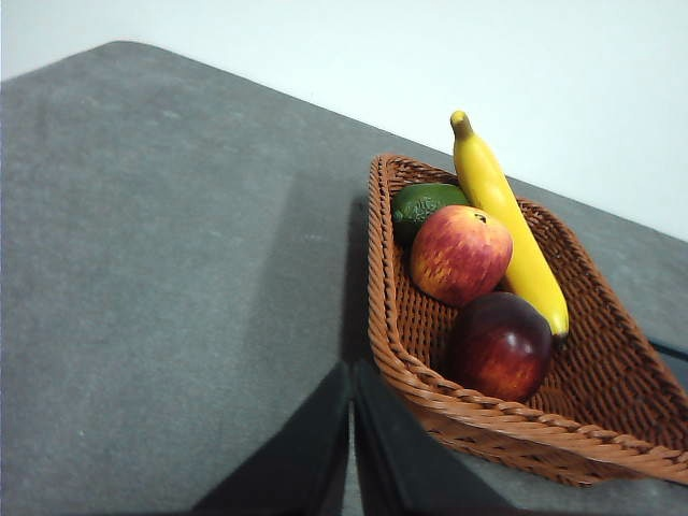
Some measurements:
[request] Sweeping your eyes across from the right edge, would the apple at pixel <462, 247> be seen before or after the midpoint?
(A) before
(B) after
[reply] (A)
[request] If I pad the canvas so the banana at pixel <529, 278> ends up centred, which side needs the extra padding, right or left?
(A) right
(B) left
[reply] (A)
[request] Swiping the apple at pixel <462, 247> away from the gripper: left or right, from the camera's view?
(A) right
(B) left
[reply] (A)
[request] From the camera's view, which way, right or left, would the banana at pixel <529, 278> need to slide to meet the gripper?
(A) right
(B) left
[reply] (B)
